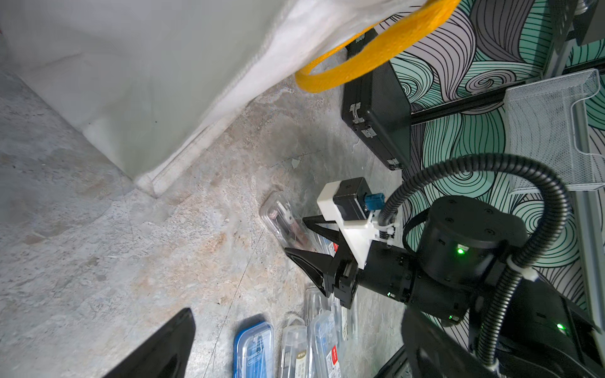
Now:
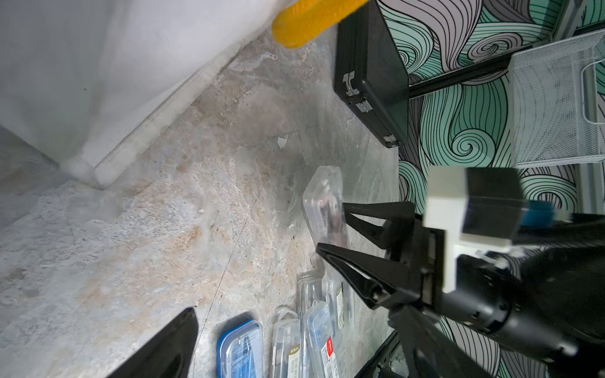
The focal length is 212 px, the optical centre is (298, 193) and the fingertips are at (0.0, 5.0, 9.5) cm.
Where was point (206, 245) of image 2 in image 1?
[230, 250]
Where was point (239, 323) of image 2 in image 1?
[253, 323]
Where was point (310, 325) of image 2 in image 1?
[317, 331]
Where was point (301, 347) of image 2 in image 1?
[308, 354]
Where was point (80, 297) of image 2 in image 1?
[133, 284]
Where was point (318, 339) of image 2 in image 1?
[324, 346]
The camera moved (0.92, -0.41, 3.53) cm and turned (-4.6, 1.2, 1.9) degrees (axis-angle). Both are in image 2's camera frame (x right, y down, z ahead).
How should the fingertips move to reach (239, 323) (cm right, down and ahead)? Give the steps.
Same point in image 1: (253, 323)
Lens distortion: small
Without the rotation = (253, 323) rotated by (4.6, -1.2, -1.9) degrees = (254, 303)
Disparity in y = 303 − 323 = -20 px
Pixels from centre = 303 − 193 = 110 px
Depth = (focal length × move down − pixels from centre × move ahead) ÷ disparity = (212 × (-0.41) − 110 × 3.53) ÷ (-20) = (-86.92 − 388.3) ÷ (-20) = -475.22 ÷ (-20) = 23.8 cm
Right of the camera ≈ -6.7 cm
Down from the camera ≈ 13.7 cm
From the fingertips = (right, down, depth) − fingertips = (-6.7, 13.7, 23.8) − (0.0, 5.0, 9.5) = (-6.7, 8.7, 14.3) cm
Between the fingers? no
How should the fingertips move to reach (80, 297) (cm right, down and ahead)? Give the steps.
Same point in image 1: (133, 284)
Lens distortion: small
Without the rotation = (133, 284) rotated by (4.6, -1.2, -1.9) degrees = (134, 271)
Disparity in x = 134 − 80 = 54 px
Pixels from centre = 134 − 298 = -164 px
Depth = (focal length × move right − pixels from centre × move ahead) ÷ disparity = (212 × 0.92 − (-164) × 3.53) ÷ 54 = (195.04 − (-578.92)) ÷ 54 = 773.96 ÷ 54 = 14.3 cm
Right of the camera ≈ -14.8 cm
Down from the camera ≈ 6.6 cm
From the fingertips = (right, down, depth) − fingertips = (-14.8, 6.6, 14.3) − (0.0, 5.0, 9.5) = (-14.8, 1.6, 4.8) cm
Between the fingers? no
